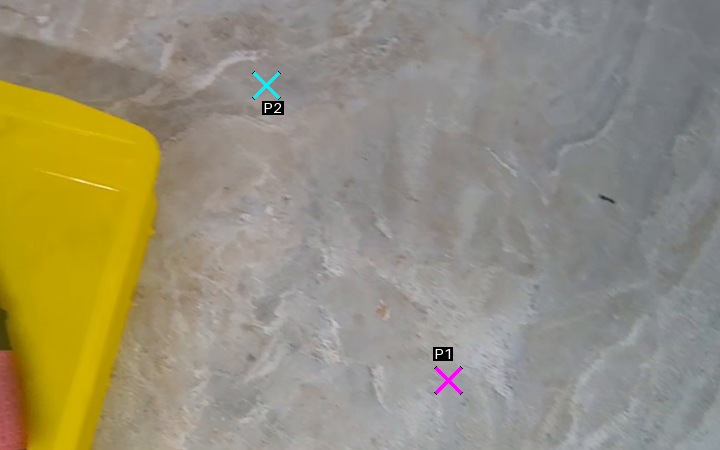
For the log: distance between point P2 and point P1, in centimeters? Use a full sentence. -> A string stretched from point P2 to point P1 would measure 21.4 cm.
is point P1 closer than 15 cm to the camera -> nope
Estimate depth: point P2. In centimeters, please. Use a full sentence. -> The distance between the lens and point P2 is 37.7 cm.
